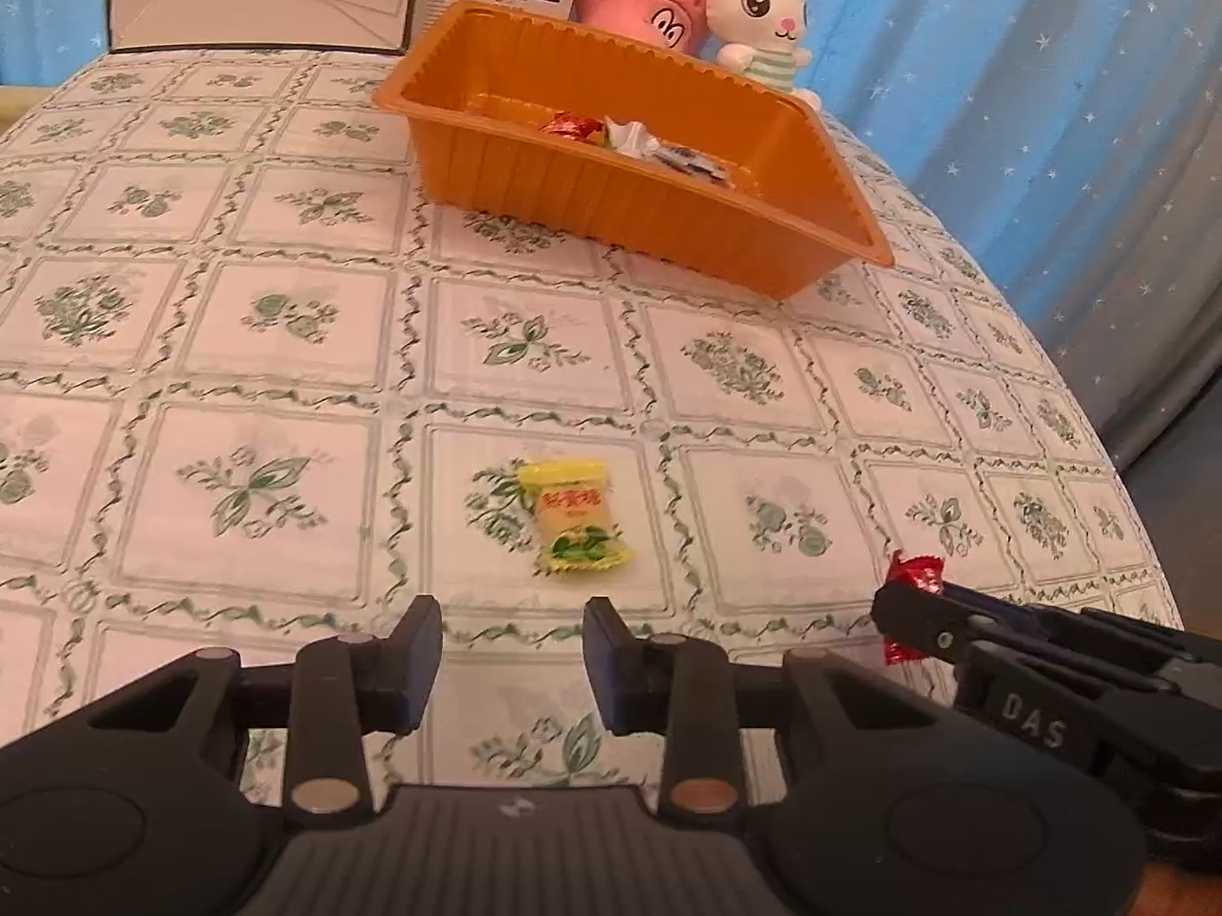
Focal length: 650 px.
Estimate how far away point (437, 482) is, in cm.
22.4
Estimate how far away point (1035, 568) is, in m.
0.26
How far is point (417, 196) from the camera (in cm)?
32.8
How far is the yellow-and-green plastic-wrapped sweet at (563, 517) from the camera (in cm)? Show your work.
True span ≈ 2.5 cm
Opposite edges: (536, 524), (608, 506)
Span in the image = sqrt((608 - 536)^2 + (524 - 506)^2) = 74 px
Depth = focal length * true span / span in the image = 650 * 2.5 / 74 = 22.0 cm
